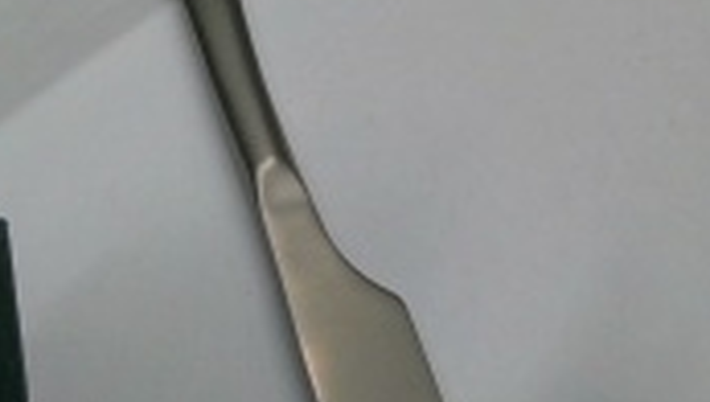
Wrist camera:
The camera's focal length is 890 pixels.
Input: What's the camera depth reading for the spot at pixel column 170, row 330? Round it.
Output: about 16 cm
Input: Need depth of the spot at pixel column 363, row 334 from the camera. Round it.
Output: about 16 cm
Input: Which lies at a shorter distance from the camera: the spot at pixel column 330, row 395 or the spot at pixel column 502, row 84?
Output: the spot at pixel column 330, row 395
